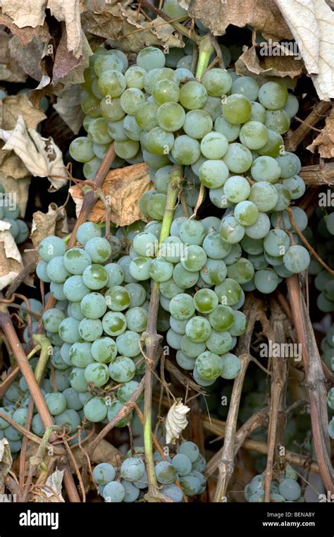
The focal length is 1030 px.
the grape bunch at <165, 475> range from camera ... 634 millimetres
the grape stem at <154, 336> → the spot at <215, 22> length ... 198 millimetres
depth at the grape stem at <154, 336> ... 638 millimetres
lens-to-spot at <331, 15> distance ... 630 millimetres
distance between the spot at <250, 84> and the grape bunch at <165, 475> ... 247 millimetres
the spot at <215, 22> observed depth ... 638 millimetres
